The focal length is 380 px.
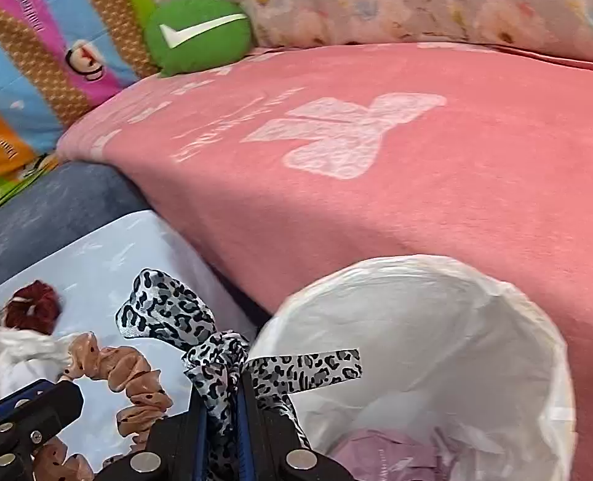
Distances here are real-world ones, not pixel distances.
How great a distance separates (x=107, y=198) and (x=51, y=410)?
75.8 cm

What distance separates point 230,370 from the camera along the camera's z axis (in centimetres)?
10.8

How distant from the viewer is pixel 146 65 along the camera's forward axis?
45.30 inches

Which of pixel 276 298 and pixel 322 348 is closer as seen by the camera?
pixel 322 348

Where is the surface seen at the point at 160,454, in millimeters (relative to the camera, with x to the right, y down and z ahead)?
(-29, 48, 72)

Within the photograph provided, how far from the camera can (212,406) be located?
0.098m

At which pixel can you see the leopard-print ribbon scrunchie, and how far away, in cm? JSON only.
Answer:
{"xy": [209, 355], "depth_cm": 10.8}

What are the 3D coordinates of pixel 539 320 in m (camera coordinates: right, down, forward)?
(0.186, 0.050, 0.239)

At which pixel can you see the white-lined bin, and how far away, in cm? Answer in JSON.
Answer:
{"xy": [547, 376], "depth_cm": 22.2}

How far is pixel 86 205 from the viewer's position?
0.749m

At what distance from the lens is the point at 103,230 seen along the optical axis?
535 millimetres

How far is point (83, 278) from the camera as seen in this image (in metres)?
0.441

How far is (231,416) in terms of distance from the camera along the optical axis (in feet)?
0.327

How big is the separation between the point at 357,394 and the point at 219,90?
2.360 ft

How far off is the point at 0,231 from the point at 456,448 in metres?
1.019

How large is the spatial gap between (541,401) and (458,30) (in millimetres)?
840

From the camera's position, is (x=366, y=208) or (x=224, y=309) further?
(x=224, y=309)

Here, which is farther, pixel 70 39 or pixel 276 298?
pixel 70 39

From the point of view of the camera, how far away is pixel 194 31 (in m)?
1.086
